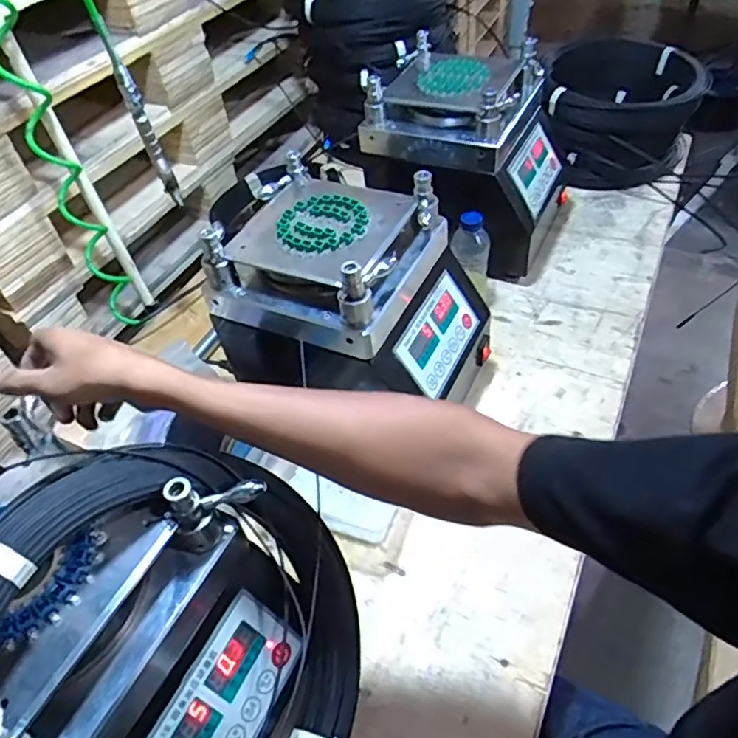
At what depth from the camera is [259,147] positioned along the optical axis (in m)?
1.486

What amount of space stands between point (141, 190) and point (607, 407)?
2.788 feet

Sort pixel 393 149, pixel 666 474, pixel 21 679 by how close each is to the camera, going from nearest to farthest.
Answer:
pixel 666 474, pixel 21 679, pixel 393 149

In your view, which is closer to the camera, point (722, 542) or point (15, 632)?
point (722, 542)

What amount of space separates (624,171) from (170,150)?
2.839 ft

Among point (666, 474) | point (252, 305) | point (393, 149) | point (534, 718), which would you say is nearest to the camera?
point (666, 474)

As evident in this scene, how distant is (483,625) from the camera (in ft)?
2.039

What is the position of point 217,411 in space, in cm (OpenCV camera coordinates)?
(-10.7, 3.0, 41.6)

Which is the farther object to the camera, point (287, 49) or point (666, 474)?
point (287, 49)

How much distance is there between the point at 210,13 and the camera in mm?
1071

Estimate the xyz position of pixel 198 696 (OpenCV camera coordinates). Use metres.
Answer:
(-0.129, 0.247, 0.445)

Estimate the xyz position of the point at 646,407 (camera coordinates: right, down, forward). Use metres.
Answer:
(0.737, 0.103, 1.560)

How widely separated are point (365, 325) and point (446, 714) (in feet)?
1.281

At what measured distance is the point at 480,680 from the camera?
58.1 centimetres

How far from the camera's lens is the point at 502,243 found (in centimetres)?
94.9

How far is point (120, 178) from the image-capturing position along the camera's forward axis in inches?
40.14

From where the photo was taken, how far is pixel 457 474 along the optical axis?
38.6 centimetres

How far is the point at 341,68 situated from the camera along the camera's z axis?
3.687ft

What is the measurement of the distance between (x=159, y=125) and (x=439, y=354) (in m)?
0.720

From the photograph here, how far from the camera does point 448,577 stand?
0.654 meters

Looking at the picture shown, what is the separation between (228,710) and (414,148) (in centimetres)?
88.8

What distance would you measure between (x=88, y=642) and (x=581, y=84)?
4.436 feet
